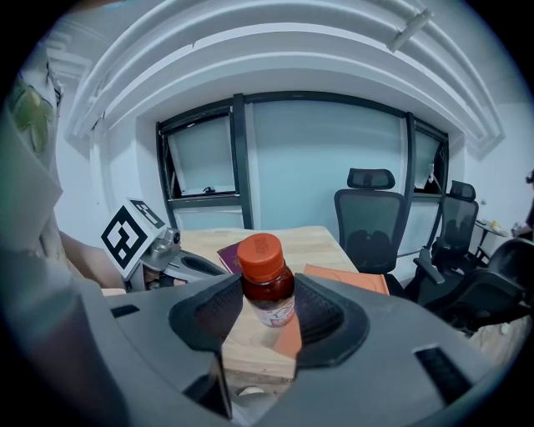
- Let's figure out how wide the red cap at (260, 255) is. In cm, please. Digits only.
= 3.3
